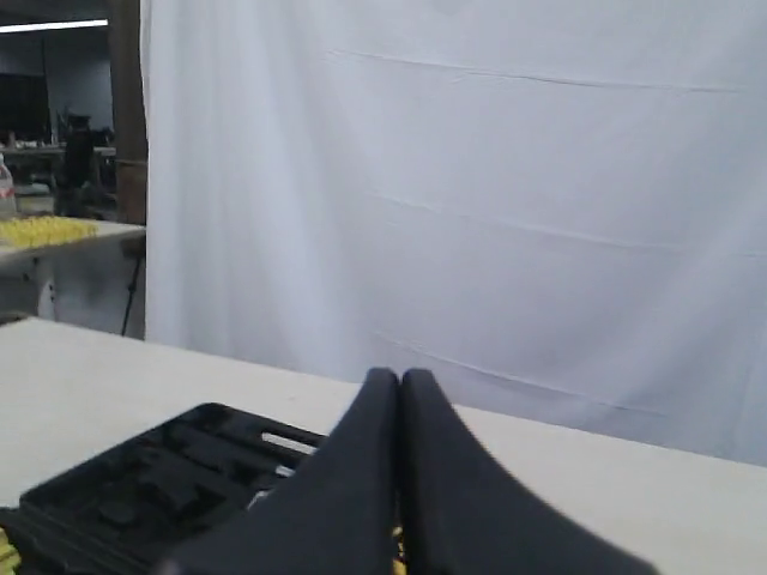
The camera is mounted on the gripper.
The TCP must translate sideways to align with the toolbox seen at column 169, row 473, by 17.5 cm to the left.
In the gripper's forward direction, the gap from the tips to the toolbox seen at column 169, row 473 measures 30.5 cm.
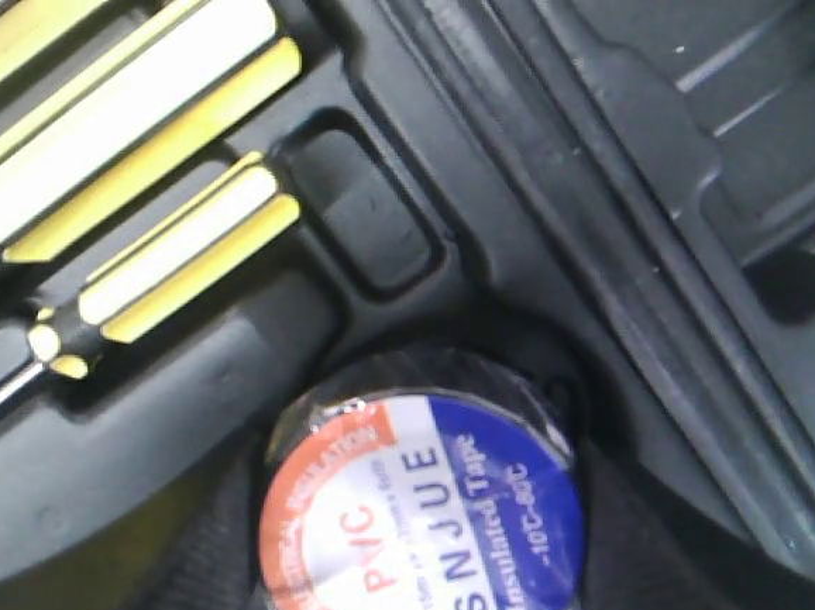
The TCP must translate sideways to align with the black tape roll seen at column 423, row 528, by 0.2 cm to the right.
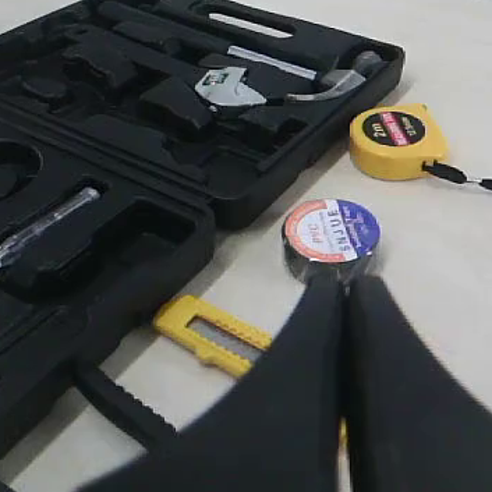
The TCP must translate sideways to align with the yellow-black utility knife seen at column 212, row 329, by 5.5 cm to the left.
